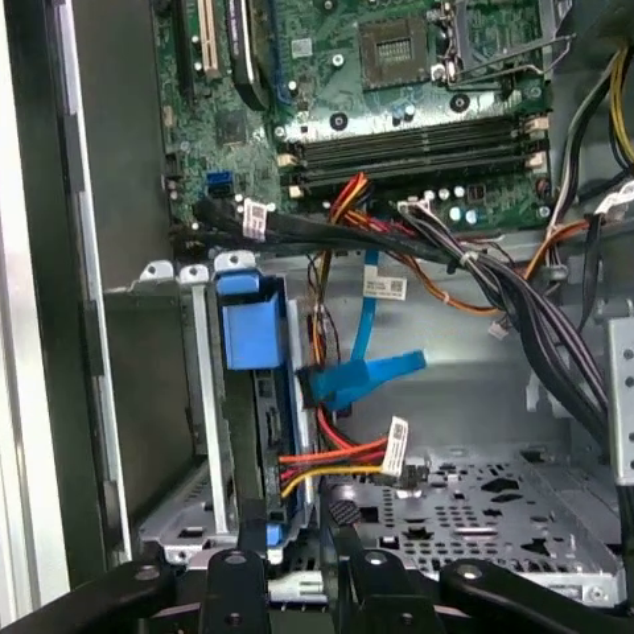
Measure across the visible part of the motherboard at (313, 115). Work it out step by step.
Actual span ≈ 24.0 cm
Edge pixels: (163, 115), (546, 115)
Span in pixels = 546 − 163 = 383 px
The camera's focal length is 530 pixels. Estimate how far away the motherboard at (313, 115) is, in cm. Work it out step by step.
Depth = focal length × actual span / span in pixels = 530 × 24.0 / 383 = 33.2 cm
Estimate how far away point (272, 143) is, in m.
0.347
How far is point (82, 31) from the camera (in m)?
0.255
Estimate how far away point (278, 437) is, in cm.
22.2
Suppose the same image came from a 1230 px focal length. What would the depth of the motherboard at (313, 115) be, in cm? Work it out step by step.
Depth = focal length × actual span / span in pixels = 1230 × 24.0 / 383 = 77.1 cm
